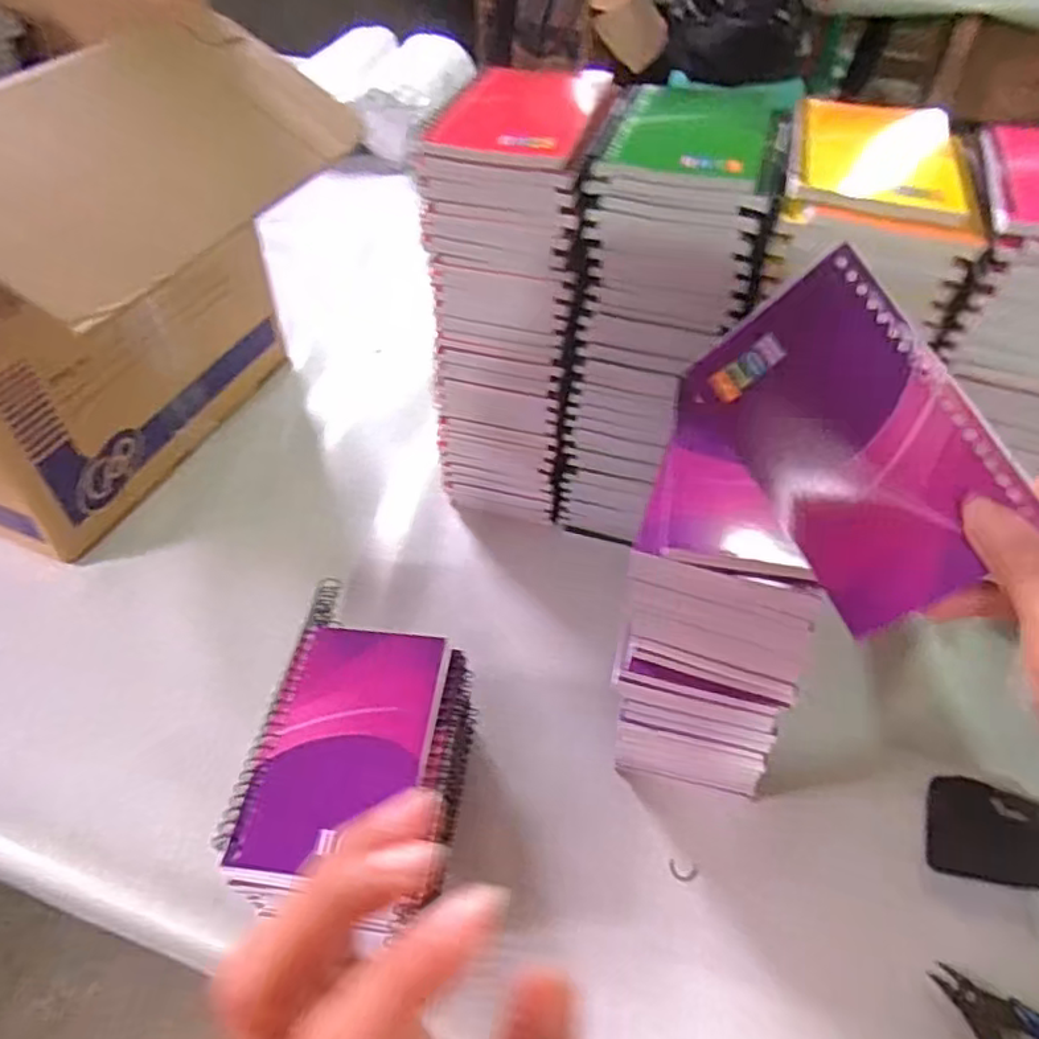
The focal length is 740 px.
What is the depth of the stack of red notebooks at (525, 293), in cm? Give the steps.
Opposite edges: (523, 71), (459, 507)
Actual size ~ 30.8 cm
Size in the image = sqrt((523 - 459)**2 + (507 - 71)**2) = 441 px
Depth = focal length * actual size / size in the image = 740 * 30.8 / 441 = 51.7 cm
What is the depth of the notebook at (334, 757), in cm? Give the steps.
Opposite edges: (378, 630), (282, 890)
Actual size ~ 13.9 cm
Size in the image = sqrt((378 - 282)**2 + (890 - 630)**2) = 277 px
Depth = focal length * actual size / size in the image = 740 * 13.9 / 277 = 37.1 cm
